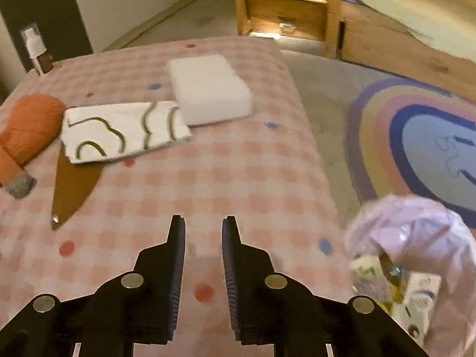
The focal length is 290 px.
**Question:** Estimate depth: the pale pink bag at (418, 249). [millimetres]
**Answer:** 365 millimetres

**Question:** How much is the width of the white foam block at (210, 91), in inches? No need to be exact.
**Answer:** 3 inches

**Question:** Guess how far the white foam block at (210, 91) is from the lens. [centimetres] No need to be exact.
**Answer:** 27 centimetres

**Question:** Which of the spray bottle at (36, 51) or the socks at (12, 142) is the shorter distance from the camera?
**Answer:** The socks

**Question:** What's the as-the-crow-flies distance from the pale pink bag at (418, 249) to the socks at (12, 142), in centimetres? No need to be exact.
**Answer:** 61 centimetres

